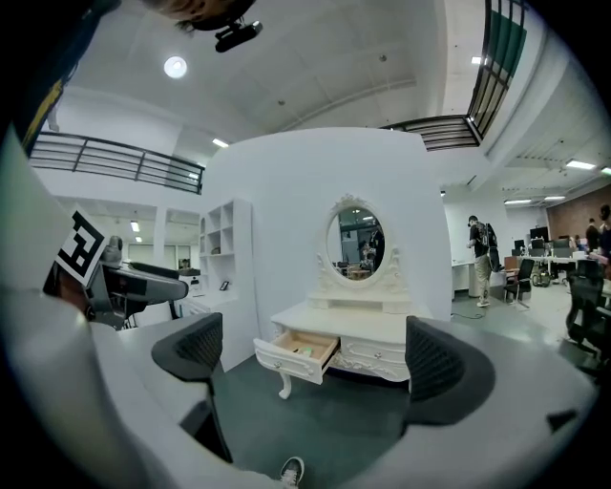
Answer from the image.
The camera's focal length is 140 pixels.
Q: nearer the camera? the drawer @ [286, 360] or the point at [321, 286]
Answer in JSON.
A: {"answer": "drawer @ [286, 360]"}
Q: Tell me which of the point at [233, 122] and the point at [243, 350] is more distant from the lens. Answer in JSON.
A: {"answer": "point at [233, 122]"}
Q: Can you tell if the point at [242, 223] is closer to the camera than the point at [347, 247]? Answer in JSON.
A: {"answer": false}
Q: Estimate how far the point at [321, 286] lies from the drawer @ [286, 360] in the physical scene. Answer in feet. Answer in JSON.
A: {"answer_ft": 2.3}
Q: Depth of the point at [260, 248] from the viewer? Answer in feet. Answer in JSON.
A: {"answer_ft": 5.6}
